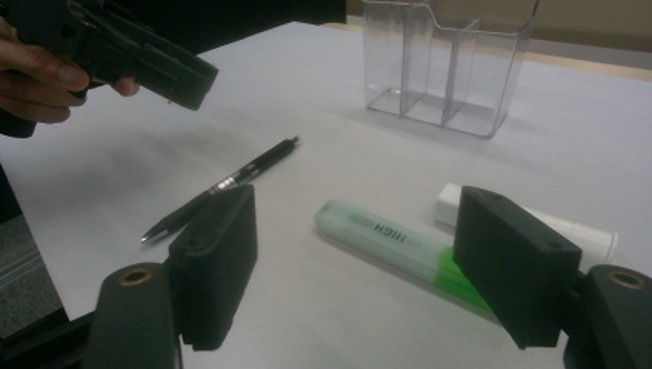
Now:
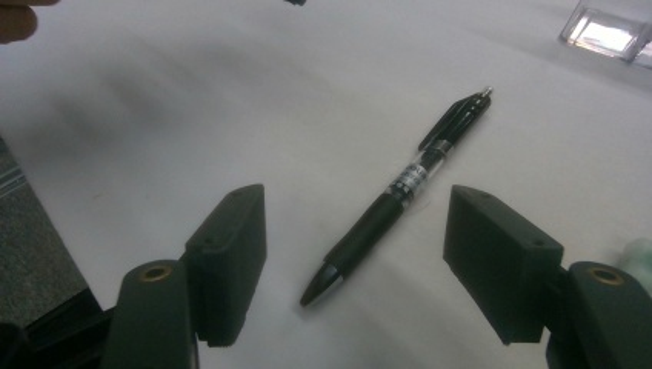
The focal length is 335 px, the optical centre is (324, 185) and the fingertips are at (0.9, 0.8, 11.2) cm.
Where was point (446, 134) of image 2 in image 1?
[256, 161]
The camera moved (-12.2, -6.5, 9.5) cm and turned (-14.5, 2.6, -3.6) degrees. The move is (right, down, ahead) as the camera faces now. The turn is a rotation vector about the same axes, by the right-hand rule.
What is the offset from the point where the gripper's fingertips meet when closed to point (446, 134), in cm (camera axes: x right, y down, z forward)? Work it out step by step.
Match in image 1: (256, 161)
Lens distortion: small
With the camera's turn undone = (256, 161) rotated by (14.5, -2.6, 3.6) degrees = (240, 66)
Shift in x = 240 - 446 = -206 px
Pixels from centre = 240 - 324 = -84 px
Depth = (focal length * move right - pixels from centre * move ahead) / shift = (335 * (-12.2) - (-84) * 9.5) / (-206) = (-4087 - (-798)) / (-206) = -3289 / (-206) = 16.0 cm
Right of the camera = (x - centre x) * depth / focal length = (446 - 324) * 16.0 / 335 = 5.8 cm
Down from the camera = (y - centre y) * depth / focal length = (134 - 185) * 16.0 / 335 = -2.4 cm
From the fingertips = (right, down, depth) - fingertips = (5.8, -2.4, 16.0) - (0.9, 0.8, 11.2) = (4.9, -3.2, 4.8) cm
Is that point where the fingertips would close? no
